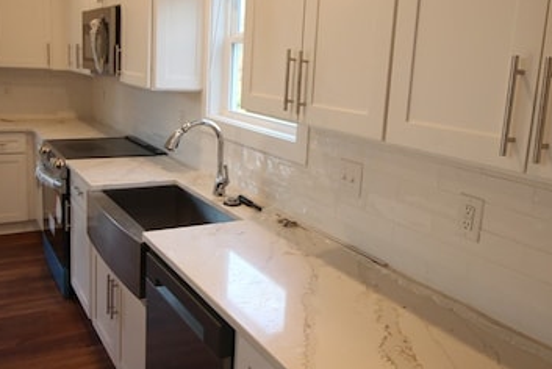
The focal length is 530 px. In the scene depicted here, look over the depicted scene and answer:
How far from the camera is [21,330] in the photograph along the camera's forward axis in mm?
2855

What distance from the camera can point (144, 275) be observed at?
6.22ft

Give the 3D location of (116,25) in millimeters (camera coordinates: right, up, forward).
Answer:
(-948, 944, 3071)

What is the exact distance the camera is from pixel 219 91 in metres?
2.77

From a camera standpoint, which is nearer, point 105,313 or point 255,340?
point 255,340

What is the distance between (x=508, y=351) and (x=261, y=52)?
43.1 inches

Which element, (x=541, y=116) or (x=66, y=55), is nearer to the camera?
(x=541, y=116)

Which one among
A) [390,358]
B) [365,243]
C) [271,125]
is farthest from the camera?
[271,125]

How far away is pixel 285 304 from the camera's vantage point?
1383 mm

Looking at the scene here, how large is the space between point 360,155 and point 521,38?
2.82 feet

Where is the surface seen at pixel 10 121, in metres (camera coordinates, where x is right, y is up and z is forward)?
(-2.27, 0.54, 4.43)

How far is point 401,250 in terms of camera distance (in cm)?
162

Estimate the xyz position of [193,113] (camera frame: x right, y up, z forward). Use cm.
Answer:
(-47, 40, 294)

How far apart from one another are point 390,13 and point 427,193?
55cm

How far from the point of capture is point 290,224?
2048mm

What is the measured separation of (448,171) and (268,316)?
62 centimetres

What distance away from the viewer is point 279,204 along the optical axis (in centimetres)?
220

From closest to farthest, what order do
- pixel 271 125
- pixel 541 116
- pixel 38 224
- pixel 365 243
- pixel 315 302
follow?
pixel 541 116
pixel 315 302
pixel 365 243
pixel 271 125
pixel 38 224

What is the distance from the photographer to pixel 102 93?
14.8 feet

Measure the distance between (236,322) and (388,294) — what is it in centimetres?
45

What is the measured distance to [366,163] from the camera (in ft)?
5.65

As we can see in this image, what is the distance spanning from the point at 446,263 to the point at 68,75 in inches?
168

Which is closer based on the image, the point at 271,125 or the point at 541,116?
the point at 541,116
